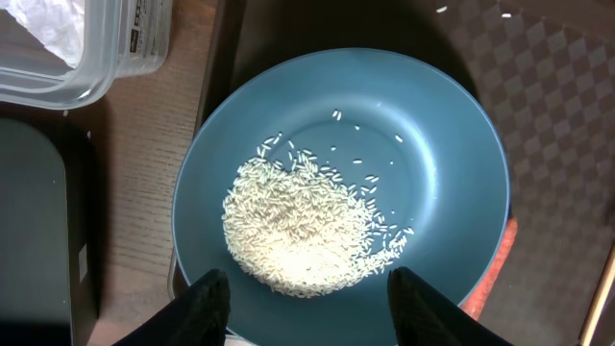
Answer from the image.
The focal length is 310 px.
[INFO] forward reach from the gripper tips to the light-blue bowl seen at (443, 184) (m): 0.126
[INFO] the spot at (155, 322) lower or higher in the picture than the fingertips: lower
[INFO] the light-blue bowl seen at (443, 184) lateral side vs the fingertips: right
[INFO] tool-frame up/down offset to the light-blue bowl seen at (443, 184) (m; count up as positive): -0.033
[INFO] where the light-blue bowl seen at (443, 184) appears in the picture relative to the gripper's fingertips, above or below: above
